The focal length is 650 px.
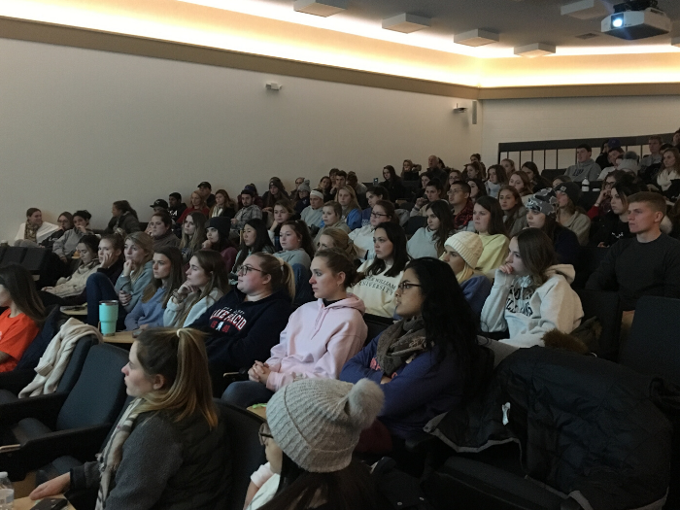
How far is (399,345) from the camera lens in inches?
102

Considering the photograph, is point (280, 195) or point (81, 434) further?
point (280, 195)

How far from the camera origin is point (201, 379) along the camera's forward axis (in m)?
2.04

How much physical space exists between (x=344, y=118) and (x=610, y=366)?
33.2 feet

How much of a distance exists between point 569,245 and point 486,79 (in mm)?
9846

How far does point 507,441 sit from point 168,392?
3.89 ft

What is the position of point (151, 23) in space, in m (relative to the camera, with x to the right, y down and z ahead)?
(-2.75, -3.36, 9.54)

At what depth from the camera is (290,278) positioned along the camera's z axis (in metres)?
3.79

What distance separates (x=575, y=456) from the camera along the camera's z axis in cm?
209

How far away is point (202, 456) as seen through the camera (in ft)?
6.40

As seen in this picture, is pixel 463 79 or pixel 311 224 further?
pixel 463 79

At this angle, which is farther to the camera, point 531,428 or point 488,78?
point 488,78

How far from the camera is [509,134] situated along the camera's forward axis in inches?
544

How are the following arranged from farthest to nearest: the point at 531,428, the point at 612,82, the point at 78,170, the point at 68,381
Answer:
1. the point at 612,82
2. the point at 78,170
3. the point at 68,381
4. the point at 531,428

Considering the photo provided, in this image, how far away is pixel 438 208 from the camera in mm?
4989

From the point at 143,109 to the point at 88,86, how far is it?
2.62 ft

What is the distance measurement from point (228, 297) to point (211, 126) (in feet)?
23.2

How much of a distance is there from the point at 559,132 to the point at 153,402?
12.9 m

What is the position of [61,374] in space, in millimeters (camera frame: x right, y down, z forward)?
(-1347, 579, 3184)

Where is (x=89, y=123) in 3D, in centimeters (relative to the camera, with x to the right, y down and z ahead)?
(-353, -185, 928)

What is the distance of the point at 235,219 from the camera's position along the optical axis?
8.91m

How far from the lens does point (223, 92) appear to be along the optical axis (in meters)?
10.4

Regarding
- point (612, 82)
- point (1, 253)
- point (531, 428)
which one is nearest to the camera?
point (531, 428)
